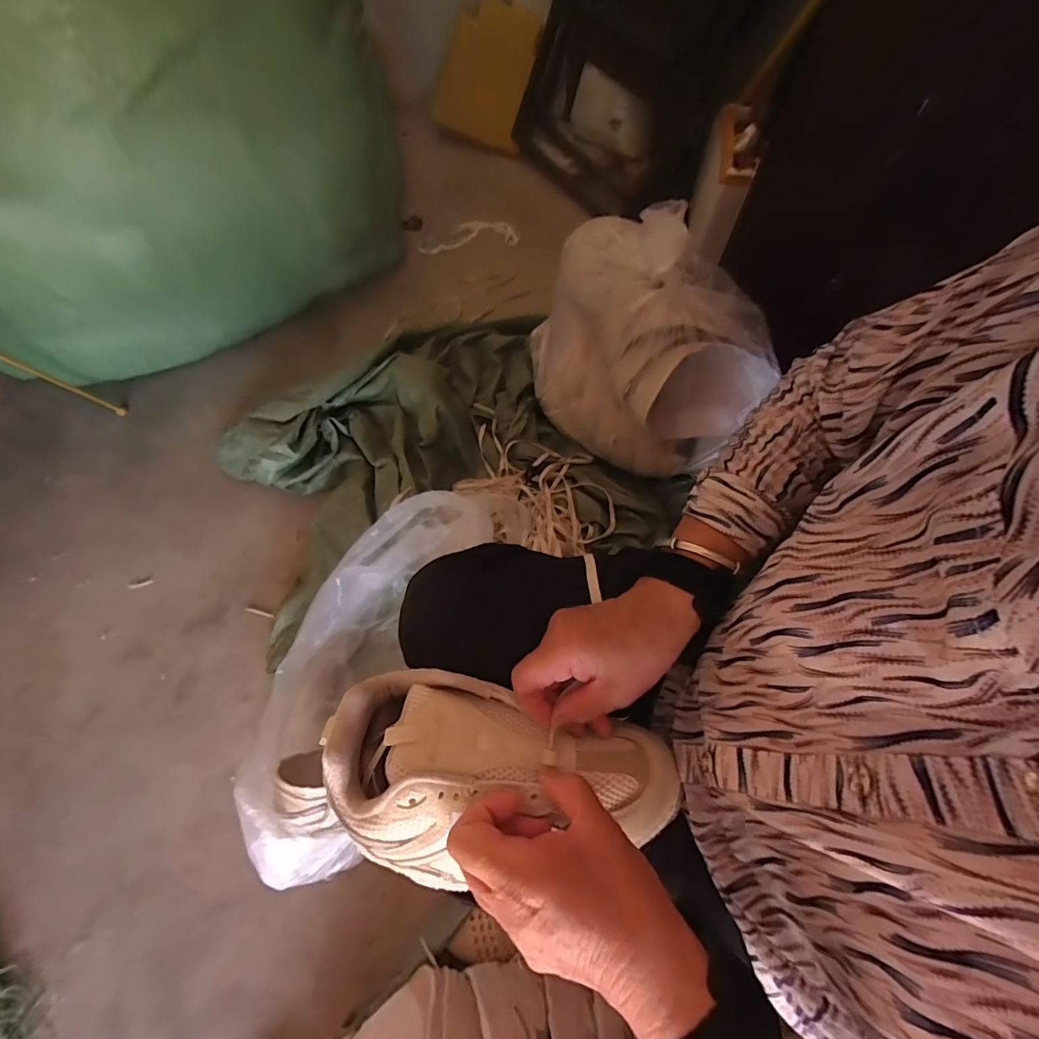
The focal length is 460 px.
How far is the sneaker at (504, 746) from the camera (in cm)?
30.4
